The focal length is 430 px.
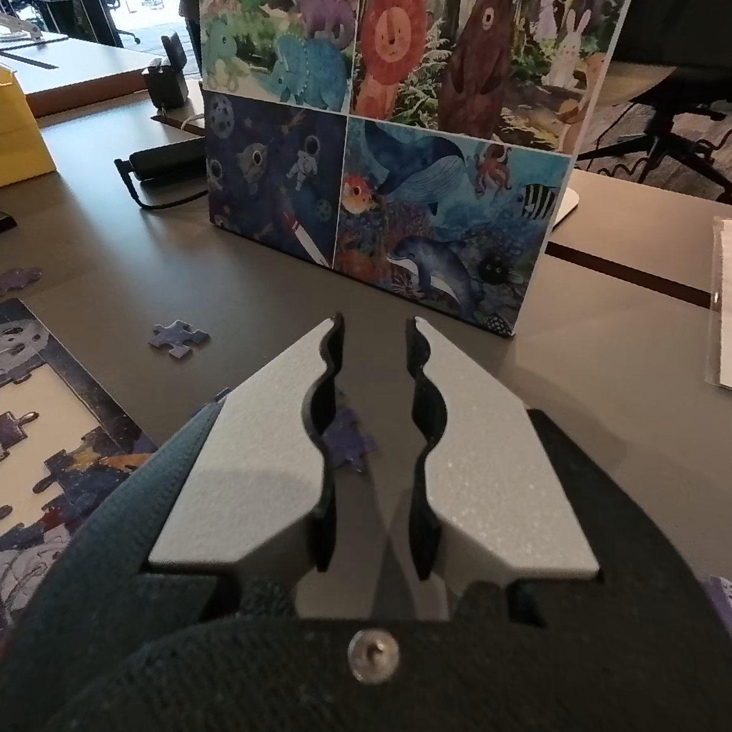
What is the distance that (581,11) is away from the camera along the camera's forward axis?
0.650 feet

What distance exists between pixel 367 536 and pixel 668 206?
41.3 cm

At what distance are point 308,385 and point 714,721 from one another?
0.082 meters

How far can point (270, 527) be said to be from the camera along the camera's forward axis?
6.9cm

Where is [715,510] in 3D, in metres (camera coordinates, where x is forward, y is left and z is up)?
(0.197, -0.163, -0.067)

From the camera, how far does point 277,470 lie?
0.079m

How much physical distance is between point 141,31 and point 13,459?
577.8 centimetres

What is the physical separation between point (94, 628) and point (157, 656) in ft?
0.042

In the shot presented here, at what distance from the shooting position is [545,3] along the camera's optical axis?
0.672 ft

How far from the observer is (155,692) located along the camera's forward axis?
48mm

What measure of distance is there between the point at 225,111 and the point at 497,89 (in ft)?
0.744

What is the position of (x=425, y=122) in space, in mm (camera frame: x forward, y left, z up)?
(261, -37, 150)

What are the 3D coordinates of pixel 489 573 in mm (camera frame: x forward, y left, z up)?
(66, -19, -32)

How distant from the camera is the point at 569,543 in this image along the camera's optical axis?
2.60 inches

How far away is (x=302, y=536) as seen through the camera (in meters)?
0.070

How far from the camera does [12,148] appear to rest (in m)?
0.480

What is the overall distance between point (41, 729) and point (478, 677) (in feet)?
0.160

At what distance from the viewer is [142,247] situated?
0.390 metres
